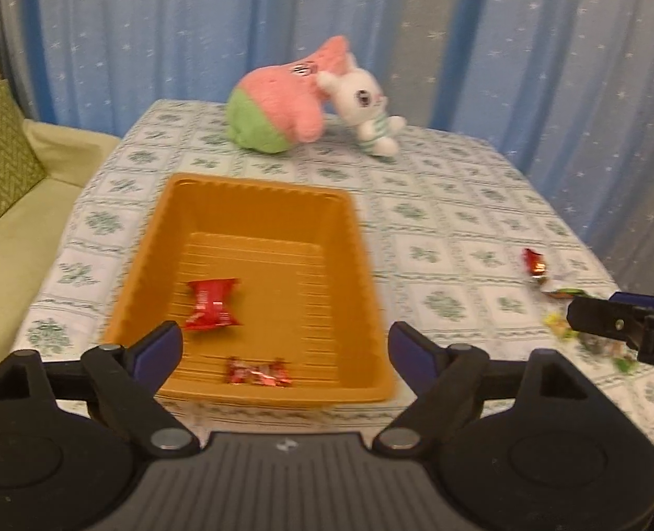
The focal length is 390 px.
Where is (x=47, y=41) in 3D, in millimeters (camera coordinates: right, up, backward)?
(-881, 708, -852)

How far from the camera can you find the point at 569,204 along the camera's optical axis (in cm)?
98.2

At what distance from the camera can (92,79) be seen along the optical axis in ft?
3.125

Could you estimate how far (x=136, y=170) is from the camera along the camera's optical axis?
0.513 metres

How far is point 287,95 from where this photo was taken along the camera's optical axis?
0.554 meters

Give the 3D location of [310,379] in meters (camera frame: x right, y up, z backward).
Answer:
(-0.013, -0.100, -0.333)

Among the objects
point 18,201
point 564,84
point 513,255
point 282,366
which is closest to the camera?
point 282,366

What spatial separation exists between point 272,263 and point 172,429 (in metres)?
0.374

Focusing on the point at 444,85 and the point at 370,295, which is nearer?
the point at 370,295

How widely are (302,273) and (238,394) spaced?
0.680 ft

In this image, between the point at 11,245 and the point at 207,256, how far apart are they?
76.0 cm

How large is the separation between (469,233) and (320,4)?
63.1 centimetres

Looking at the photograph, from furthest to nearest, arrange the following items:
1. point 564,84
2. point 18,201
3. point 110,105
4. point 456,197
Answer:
1. point 110,105
2. point 18,201
3. point 564,84
4. point 456,197

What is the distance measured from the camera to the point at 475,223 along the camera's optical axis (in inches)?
22.62

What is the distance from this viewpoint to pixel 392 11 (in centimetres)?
75.2

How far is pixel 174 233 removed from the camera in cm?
39.3

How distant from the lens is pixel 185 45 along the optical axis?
84.6 cm

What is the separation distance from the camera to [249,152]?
0.610 metres

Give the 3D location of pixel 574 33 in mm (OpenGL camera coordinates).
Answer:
(651, 559, -709)

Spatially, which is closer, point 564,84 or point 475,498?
point 475,498

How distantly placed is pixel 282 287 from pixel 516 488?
36.9cm

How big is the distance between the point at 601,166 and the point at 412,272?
0.825 metres
